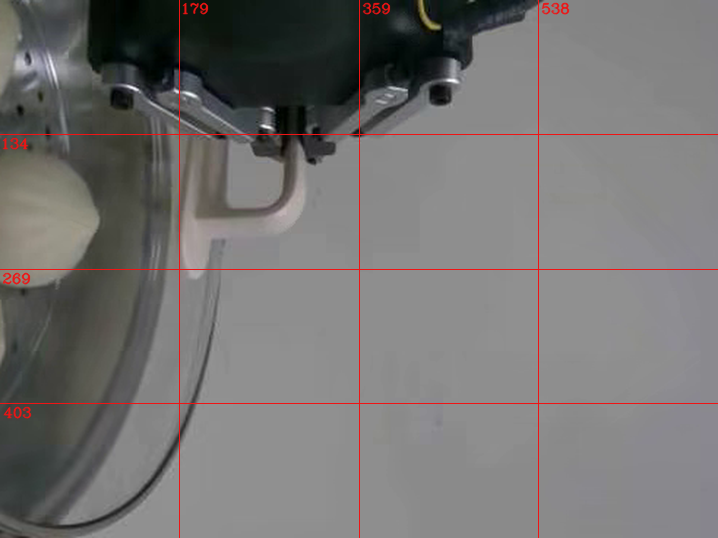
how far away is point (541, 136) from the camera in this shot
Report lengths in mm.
555 mm

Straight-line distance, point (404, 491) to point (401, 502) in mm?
10 mm

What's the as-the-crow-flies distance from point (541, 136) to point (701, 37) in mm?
237 mm

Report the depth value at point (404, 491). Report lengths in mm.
477 mm

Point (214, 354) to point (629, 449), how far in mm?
433 mm

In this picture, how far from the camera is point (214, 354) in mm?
484 mm

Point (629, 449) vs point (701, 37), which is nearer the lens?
Point (629, 449)

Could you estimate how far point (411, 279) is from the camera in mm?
514 mm

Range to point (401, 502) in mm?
475 mm

